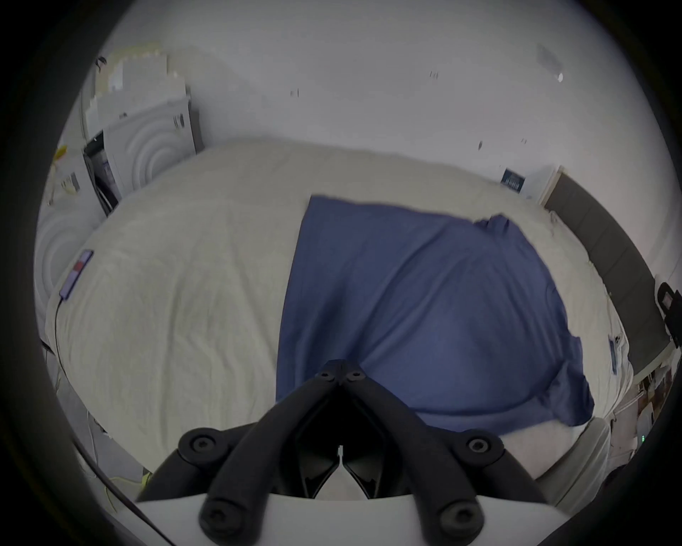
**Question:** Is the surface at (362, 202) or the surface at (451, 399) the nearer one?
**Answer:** The surface at (451, 399)

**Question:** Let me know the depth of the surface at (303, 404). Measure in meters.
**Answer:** 0.068 meters

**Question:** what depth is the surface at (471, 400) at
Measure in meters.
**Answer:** 0.191 meters

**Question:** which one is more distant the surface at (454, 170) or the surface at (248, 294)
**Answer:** The surface at (454, 170)

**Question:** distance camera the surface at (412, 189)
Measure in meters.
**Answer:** 0.544 meters

